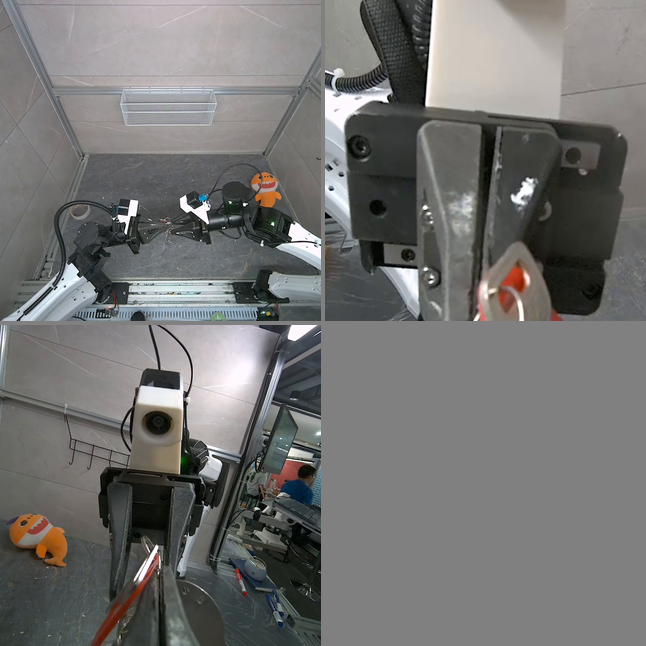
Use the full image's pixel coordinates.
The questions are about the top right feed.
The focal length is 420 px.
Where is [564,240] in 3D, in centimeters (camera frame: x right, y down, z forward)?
(3.1, 3.0, 15.7)

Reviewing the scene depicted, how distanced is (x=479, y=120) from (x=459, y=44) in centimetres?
2.5

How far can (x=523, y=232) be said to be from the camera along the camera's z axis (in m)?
0.105

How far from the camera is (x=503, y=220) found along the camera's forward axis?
10.7 cm

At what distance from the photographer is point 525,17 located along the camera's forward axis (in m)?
0.139

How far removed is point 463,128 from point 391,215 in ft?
0.151

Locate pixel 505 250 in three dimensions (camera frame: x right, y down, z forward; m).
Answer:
(0.005, 0.021, 0.100)

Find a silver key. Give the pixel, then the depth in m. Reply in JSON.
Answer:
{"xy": [528, 312], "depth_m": 0.092}

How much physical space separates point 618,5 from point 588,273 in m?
0.519

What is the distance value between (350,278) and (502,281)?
25.46 inches

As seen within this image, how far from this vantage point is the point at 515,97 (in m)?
0.157

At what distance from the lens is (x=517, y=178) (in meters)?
0.118

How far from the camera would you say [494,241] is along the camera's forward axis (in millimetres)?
102

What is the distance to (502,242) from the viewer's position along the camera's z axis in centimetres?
10.2

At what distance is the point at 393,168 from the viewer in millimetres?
147

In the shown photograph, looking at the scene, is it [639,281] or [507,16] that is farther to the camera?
[639,281]

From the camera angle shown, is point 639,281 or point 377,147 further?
point 639,281
